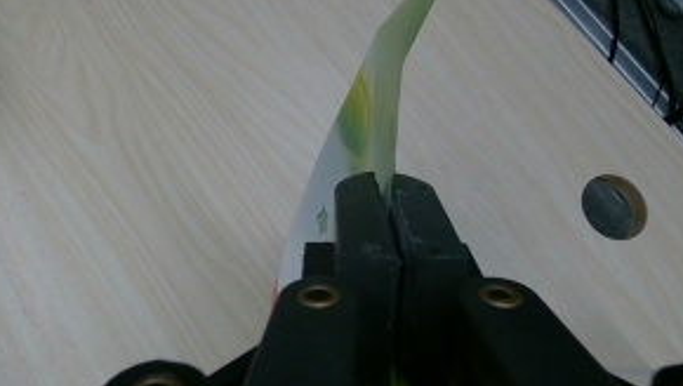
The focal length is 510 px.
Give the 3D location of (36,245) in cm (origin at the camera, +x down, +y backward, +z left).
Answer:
(3.5, -33.5, 20.2)

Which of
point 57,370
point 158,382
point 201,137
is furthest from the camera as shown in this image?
point 201,137

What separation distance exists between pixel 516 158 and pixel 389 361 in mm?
327

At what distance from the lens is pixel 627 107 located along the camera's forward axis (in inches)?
15.84

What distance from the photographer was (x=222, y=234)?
1.138 feet

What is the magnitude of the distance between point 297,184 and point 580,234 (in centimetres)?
20.5

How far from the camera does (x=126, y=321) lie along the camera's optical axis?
32.6 centimetres

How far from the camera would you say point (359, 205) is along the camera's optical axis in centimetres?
9.5

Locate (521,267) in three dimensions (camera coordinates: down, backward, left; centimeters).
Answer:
(5.1, -35.7, -12.5)

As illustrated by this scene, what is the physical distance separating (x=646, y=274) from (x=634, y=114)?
0.414 ft

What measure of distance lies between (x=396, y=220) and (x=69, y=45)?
1.230 ft

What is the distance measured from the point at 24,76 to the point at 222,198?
176 millimetres

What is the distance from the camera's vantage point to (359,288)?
0.260 feet

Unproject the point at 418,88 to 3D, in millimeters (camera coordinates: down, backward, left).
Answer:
(-80, -392, -59)

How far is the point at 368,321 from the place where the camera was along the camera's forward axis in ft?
0.27

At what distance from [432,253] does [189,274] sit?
0.29 metres

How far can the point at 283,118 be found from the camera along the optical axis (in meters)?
0.38

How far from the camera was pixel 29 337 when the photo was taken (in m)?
0.32

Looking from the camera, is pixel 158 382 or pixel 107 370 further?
pixel 107 370

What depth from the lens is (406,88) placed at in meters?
0.39

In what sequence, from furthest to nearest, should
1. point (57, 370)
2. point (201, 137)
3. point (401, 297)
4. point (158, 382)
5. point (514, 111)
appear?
1. point (514, 111)
2. point (201, 137)
3. point (57, 370)
4. point (401, 297)
5. point (158, 382)

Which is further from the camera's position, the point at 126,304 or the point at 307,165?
the point at 307,165

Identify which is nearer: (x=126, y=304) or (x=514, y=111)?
(x=126, y=304)
